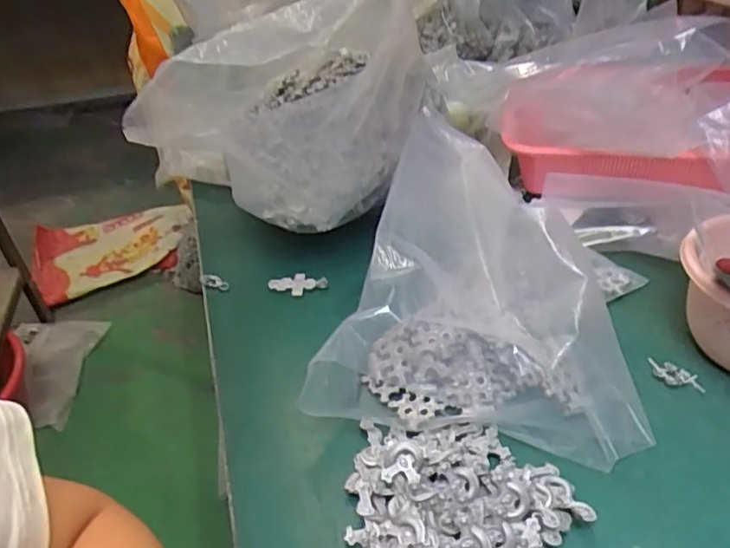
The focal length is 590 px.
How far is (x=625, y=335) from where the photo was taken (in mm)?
524

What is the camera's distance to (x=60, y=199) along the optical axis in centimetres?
259.4

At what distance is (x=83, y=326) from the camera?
176.1cm

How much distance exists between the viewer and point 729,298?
429mm

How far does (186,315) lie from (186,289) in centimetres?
9.6

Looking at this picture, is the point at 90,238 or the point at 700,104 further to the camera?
the point at 90,238

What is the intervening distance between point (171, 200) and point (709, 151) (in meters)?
1.945

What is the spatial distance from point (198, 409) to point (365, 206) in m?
1.016

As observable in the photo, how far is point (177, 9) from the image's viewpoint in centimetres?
132.1

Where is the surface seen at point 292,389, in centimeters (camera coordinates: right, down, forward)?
(-6.1, 9.8, 50.0)

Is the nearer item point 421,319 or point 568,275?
point 568,275

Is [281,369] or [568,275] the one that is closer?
[568,275]

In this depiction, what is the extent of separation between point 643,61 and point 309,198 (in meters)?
0.360

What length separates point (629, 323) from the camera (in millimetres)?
536

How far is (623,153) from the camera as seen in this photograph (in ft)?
2.139

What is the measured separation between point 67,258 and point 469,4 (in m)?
1.626

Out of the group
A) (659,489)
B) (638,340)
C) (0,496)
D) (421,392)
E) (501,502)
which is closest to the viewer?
(0,496)

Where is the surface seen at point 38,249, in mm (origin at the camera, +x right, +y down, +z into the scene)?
(-1143, -86, 2070)

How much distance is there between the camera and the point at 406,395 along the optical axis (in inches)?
18.43

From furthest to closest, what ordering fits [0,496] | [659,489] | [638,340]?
[638,340] > [659,489] > [0,496]

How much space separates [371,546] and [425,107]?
464 mm

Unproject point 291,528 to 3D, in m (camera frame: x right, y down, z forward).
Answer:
(-0.050, 0.172, 0.400)

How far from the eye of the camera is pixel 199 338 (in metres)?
1.637
